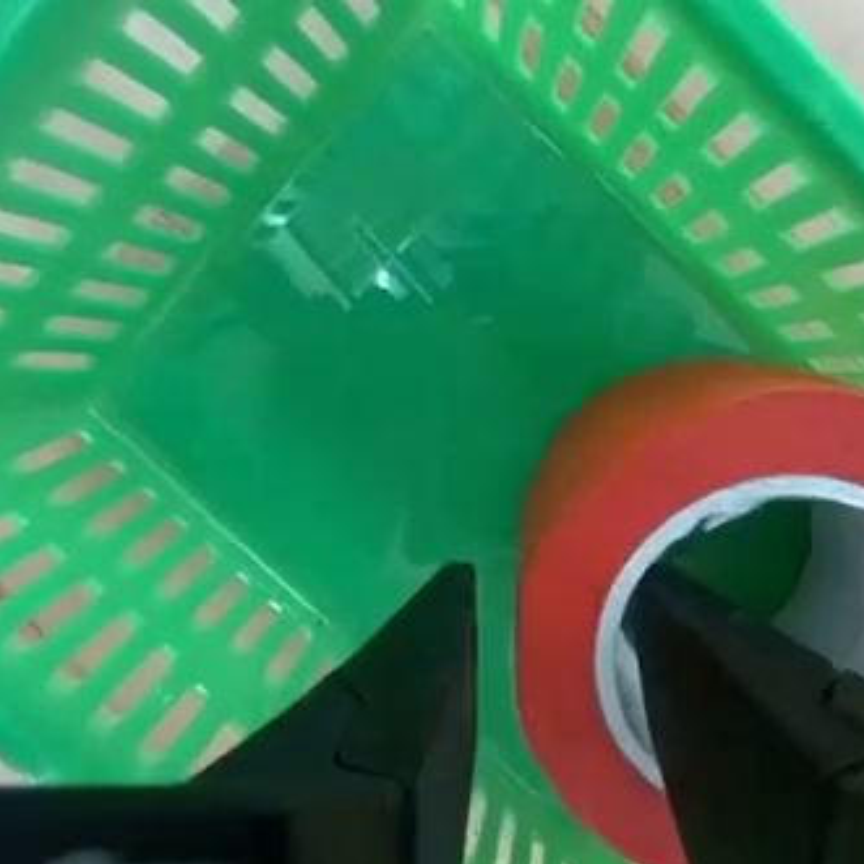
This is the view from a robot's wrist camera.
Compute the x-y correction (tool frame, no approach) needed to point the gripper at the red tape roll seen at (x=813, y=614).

Just 39 mm to the right and 13 mm down.

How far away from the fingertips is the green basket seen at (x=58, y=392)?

About 90 mm from the green basket seen at (x=58, y=392).

